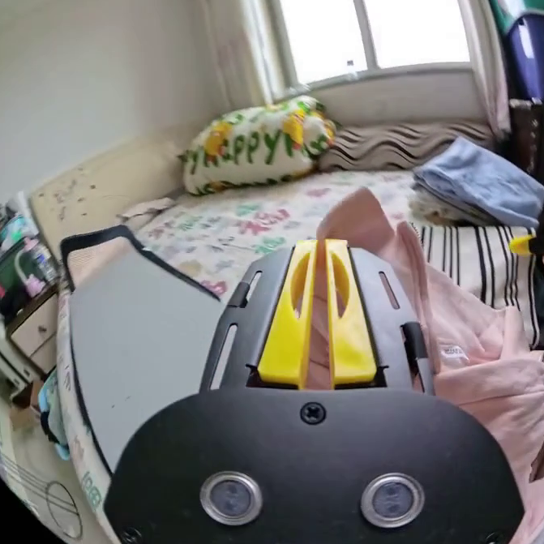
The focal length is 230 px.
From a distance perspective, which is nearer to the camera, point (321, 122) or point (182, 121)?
point (321, 122)

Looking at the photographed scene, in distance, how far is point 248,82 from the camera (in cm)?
149.4

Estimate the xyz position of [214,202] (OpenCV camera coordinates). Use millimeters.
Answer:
(-383, -435, 1414)

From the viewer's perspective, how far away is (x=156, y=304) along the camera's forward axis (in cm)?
68.0

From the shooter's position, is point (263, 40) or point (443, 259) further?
point (263, 40)

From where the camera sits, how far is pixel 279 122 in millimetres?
1127

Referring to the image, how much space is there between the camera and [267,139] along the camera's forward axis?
1182 millimetres

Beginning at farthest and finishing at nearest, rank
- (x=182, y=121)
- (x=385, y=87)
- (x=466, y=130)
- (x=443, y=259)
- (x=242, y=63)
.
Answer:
(x=182, y=121) > (x=242, y=63) > (x=385, y=87) > (x=466, y=130) > (x=443, y=259)

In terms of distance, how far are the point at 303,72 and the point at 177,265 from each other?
1.85 m

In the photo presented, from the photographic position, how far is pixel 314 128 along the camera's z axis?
1148mm

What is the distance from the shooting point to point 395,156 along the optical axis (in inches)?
38.88

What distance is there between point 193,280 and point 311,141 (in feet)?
3.36

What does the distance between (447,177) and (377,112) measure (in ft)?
3.44

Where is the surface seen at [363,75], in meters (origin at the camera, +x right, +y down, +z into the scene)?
(0.565, -1.313, 1.063)

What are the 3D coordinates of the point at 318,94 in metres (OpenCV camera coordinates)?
(0.290, -1.295, 1.312)

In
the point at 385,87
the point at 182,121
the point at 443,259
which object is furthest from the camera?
the point at 182,121

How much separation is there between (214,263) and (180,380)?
0.45 metres

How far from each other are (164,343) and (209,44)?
246.1 centimetres

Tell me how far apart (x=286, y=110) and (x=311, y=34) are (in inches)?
38.14

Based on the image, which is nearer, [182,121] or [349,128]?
[349,128]

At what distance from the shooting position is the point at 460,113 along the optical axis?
78.8 cm

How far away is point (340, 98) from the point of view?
4.063ft

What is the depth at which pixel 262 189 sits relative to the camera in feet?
4.44
